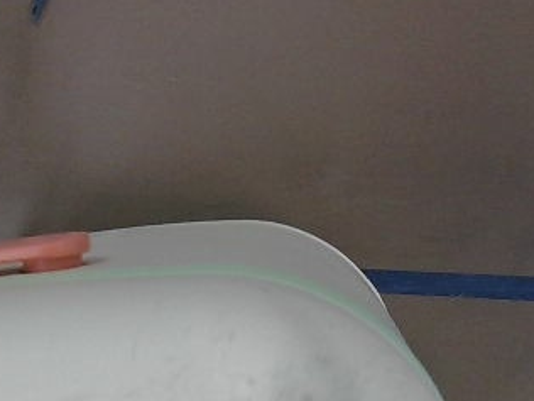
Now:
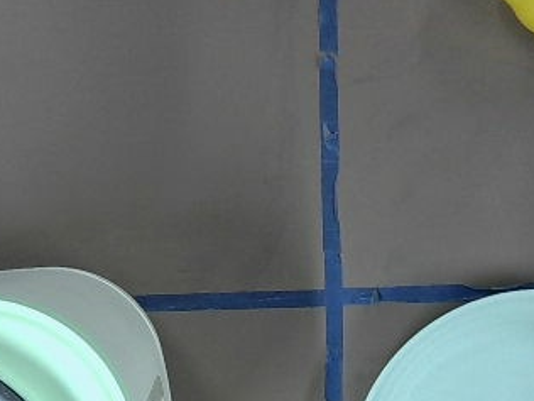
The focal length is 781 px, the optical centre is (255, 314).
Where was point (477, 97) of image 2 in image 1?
out of view
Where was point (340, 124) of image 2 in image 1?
out of view
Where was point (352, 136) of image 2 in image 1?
out of view
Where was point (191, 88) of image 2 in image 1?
out of view
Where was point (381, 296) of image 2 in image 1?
out of view
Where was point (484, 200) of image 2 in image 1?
out of view
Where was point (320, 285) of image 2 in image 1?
out of view
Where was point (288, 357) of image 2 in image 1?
out of view
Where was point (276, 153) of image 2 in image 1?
out of view
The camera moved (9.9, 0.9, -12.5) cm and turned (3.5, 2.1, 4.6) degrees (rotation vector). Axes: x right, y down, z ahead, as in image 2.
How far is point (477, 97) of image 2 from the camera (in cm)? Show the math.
Same point in image 1: out of view, so can't triangulate
Depth ≈ 43.2 cm
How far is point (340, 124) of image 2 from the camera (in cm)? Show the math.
Same point in image 1: out of view, so can't triangulate
Depth ≈ 43.5 cm
